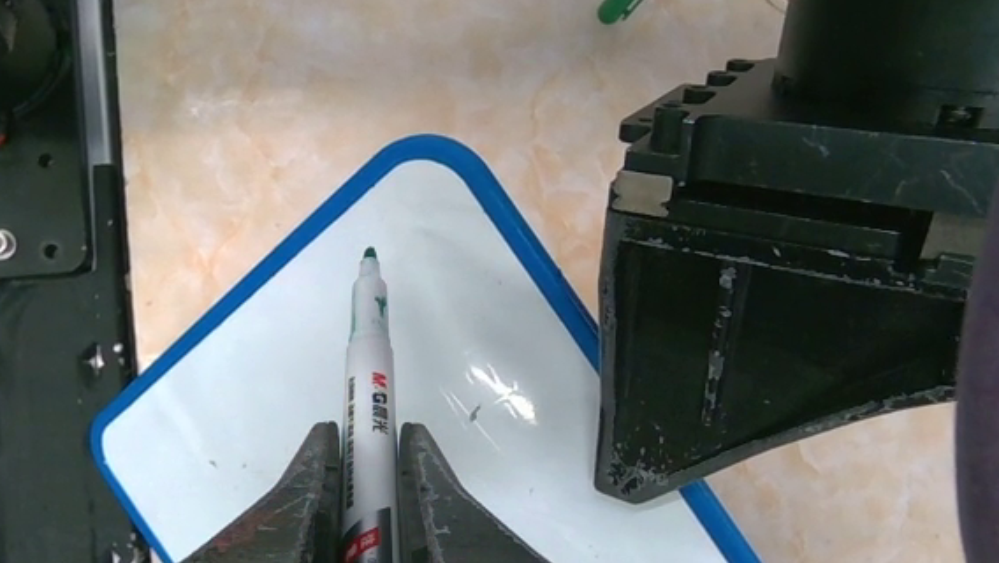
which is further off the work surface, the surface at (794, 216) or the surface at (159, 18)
The surface at (794, 216)
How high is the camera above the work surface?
Approximately 34.6cm
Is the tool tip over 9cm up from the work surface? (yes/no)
Yes
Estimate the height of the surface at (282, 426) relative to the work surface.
Approximately 8.5cm
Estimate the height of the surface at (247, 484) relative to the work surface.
Approximately 6.3cm
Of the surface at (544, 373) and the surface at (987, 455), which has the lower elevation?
The surface at (544, 373)
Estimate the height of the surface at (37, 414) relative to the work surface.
Approximately 0.0cm
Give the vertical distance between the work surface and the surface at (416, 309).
Approximately 13.2cm
